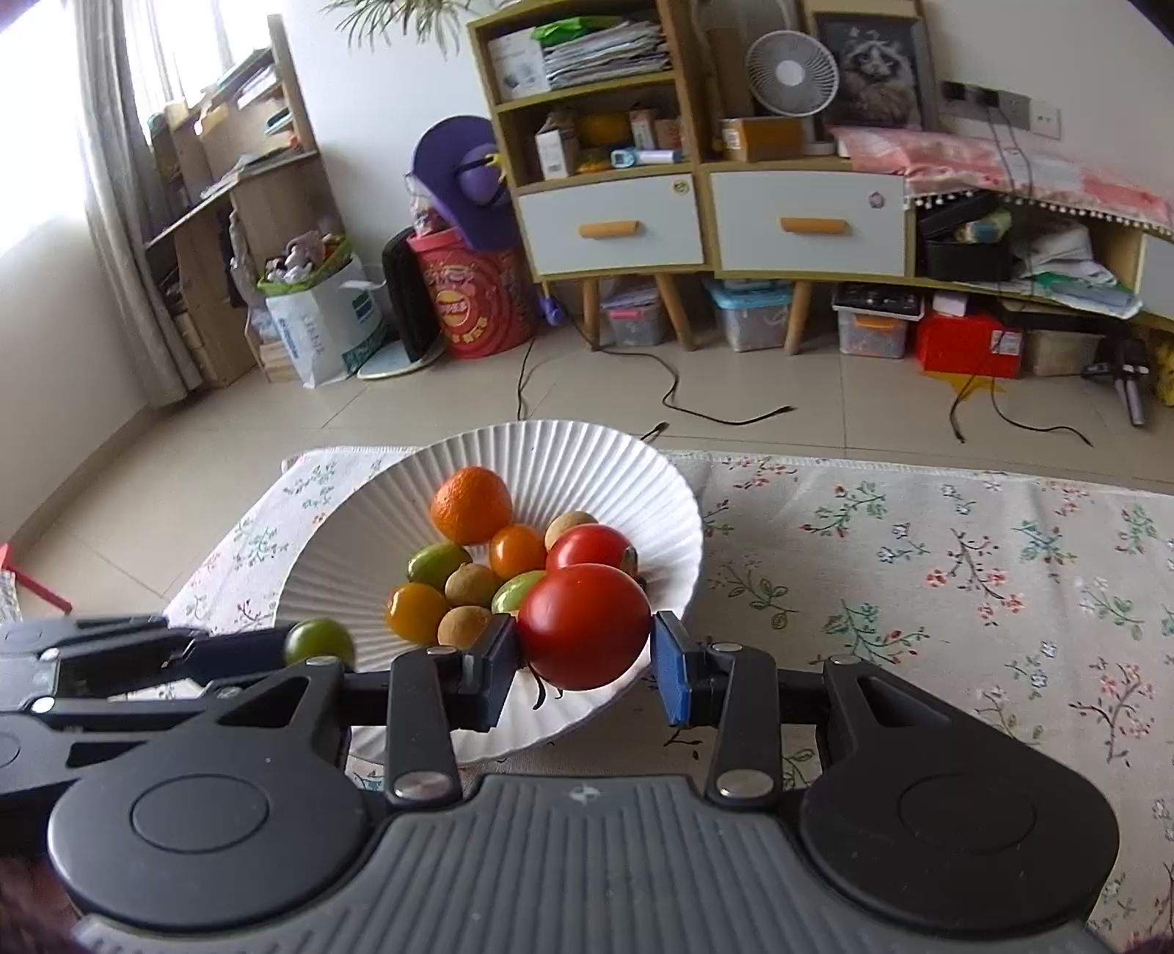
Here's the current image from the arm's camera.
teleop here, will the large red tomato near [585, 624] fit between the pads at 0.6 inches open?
No
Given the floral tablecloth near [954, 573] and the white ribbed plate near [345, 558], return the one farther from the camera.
The white ribbed plate
